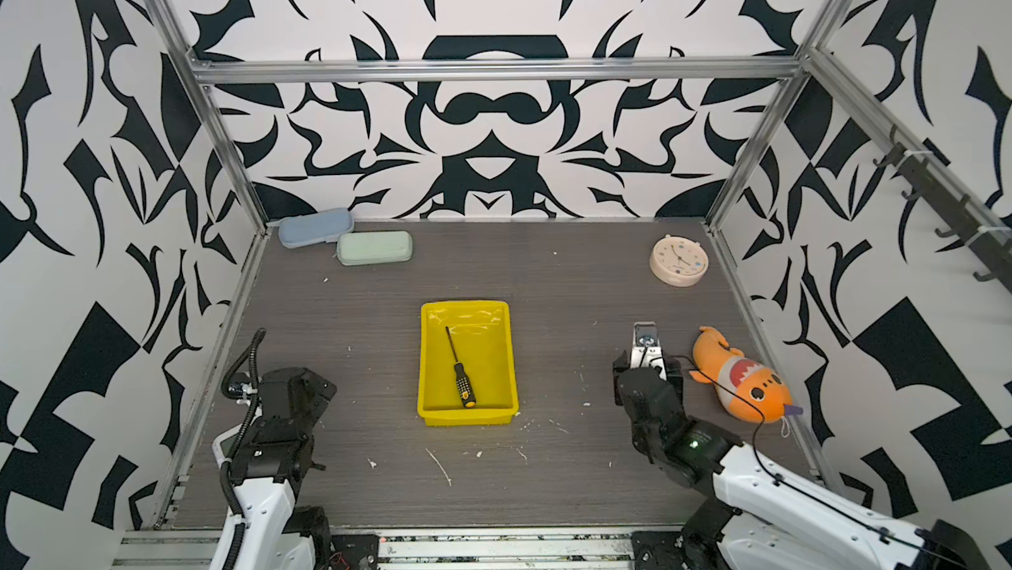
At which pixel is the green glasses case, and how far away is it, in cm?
(383, 246), 114.5 cm
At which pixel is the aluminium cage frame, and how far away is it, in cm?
(793, 68), 94.4 cm
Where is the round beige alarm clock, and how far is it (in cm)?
(675, 261), 112.4 cm
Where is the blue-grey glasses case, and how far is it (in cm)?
(294, 231), 118.3 cm
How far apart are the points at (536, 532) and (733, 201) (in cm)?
90.9
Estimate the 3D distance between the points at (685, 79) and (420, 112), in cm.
55.9
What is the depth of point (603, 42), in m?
0.933
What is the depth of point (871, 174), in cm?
79.6
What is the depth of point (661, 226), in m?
1.256
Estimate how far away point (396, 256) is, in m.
1.139
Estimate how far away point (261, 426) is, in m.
0.632
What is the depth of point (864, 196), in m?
0.811
